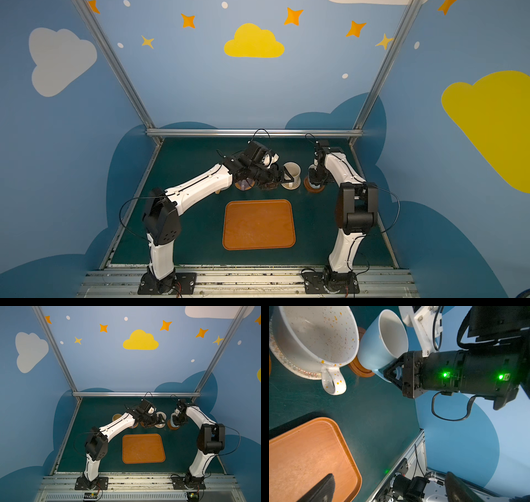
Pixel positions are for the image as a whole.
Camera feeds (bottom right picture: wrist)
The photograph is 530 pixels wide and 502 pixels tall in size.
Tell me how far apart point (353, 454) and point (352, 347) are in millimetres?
234

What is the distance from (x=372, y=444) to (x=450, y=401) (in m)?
0.369

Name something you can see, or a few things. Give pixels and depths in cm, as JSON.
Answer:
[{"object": "cream-white speckled cup", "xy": [314, 338], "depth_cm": 19.6}, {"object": "light blue cup", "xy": [379, 345], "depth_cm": 20.6}, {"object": "grey-white woven coaster", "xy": [291, 365], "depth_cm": 16.9}, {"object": "brown wooden coaster", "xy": [361, 371], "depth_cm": 28.0}]

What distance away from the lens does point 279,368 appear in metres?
0.163

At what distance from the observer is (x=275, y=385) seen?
0.158m

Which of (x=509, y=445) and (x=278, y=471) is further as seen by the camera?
(x=509, y=445)

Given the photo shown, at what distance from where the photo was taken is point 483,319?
0.429 ft

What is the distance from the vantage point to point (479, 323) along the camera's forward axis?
13.4 centimetres

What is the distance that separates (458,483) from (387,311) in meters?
0.260

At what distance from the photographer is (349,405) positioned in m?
0.261

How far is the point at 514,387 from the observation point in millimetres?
132

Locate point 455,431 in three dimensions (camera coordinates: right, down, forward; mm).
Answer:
(262, 126, 544)

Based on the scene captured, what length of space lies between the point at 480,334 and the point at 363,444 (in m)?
0.308

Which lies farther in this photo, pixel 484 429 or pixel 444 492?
pixel 484 429

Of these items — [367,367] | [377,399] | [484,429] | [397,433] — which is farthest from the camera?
[484,429]

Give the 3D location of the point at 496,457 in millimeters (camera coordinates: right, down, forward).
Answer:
(413, 215, 494)

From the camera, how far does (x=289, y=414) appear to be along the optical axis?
0.557ft

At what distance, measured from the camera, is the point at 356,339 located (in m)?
0.168
